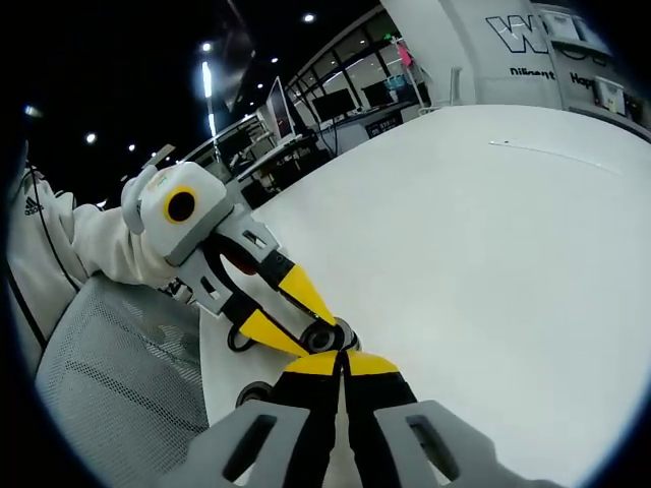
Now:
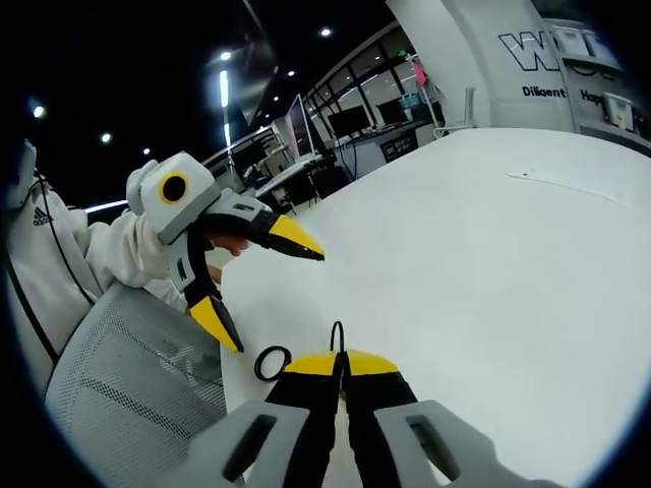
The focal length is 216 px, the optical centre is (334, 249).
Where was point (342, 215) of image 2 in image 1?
[320, 189]
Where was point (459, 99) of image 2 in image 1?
[444, 79]
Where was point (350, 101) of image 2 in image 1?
[335, 85]
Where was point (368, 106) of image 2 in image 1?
[353, 89]
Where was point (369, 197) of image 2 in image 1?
[348, 171]
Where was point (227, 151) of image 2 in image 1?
[212, 142]
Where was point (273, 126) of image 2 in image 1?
[258, 114]
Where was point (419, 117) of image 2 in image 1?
[404, 98]
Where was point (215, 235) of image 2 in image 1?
moved
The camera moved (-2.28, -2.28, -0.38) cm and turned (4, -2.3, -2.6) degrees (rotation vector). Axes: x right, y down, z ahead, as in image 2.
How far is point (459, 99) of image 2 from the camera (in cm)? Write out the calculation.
In image 1: (444, 79)
Lens distortion: too large to triangulate
Depth ≈ 152.8 cm
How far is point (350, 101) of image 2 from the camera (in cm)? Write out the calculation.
In image 1: (335, 85)
Lens distortion: too large to triangulate
Depth ≈ 376.4 cm
